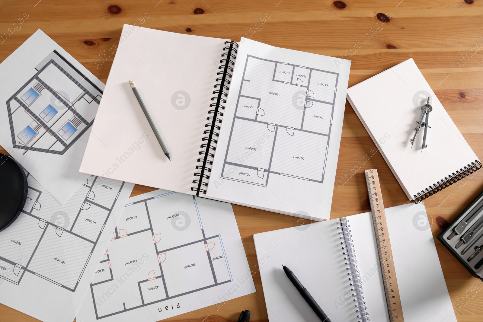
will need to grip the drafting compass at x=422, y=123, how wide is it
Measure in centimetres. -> Around 2.7cm across.
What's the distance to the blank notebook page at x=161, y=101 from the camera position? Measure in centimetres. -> Depth: 61.3cm.
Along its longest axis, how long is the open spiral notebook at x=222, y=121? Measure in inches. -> About 17.2in.
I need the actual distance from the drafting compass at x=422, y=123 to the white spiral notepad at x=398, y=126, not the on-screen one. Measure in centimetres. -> About 4.3cm apart.
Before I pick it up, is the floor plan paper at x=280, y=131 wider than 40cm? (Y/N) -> N.
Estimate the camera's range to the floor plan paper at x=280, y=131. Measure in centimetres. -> I'd estimate 59.8cm.
